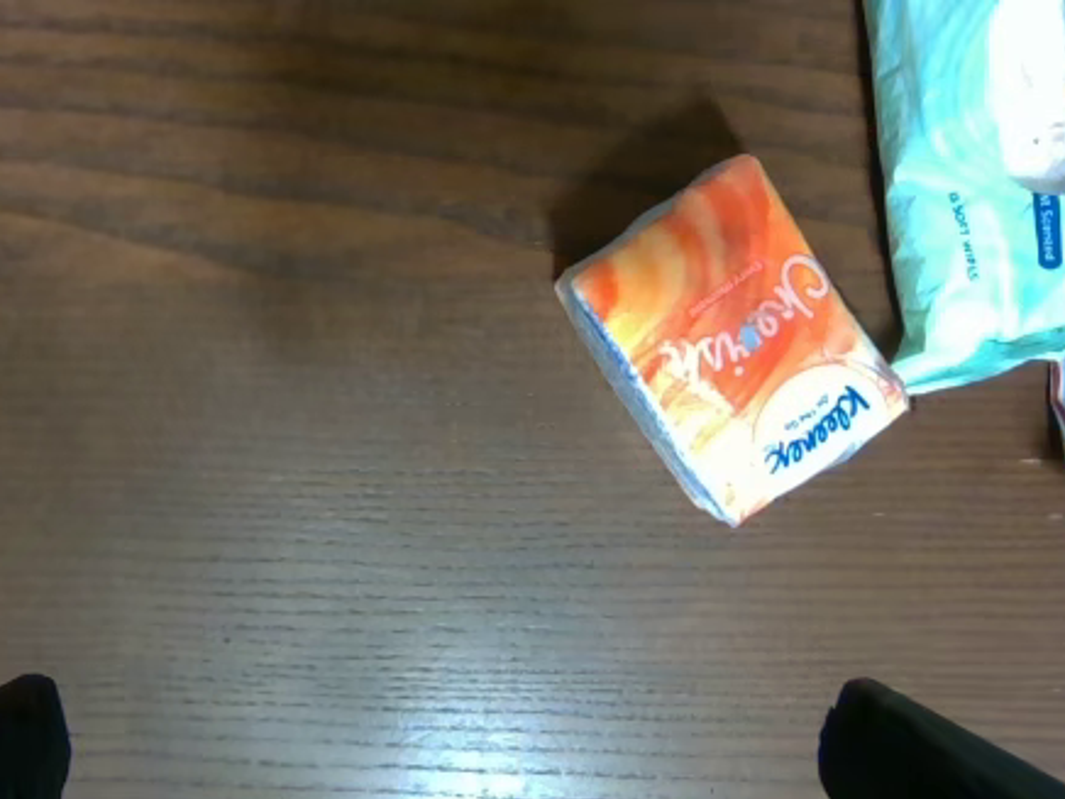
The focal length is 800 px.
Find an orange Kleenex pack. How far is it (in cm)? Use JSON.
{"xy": [756, 382], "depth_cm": 18.1}
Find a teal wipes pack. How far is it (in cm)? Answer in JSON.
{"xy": [1036, 272], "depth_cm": 18.0}
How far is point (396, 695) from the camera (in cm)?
22.3
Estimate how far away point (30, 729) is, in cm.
8.8
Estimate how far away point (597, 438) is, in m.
0.214
